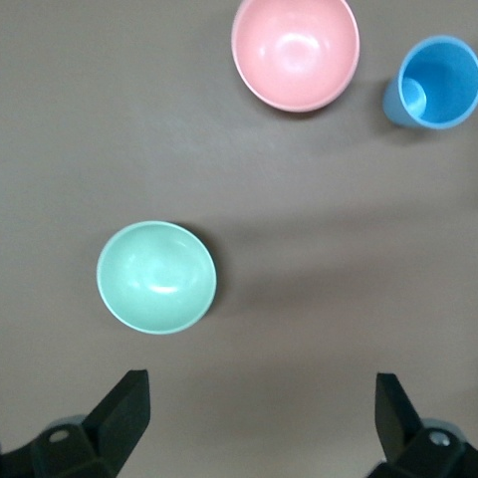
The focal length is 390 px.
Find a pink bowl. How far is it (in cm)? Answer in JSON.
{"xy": [294, 47], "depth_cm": 44.6}
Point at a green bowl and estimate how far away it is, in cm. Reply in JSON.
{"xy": [154, 271], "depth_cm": 48.8}
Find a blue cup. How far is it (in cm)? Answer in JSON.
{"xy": [433, 94], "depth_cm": 45.6}
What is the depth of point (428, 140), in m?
0.487
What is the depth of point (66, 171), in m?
0.473
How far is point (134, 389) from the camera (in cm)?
13.6
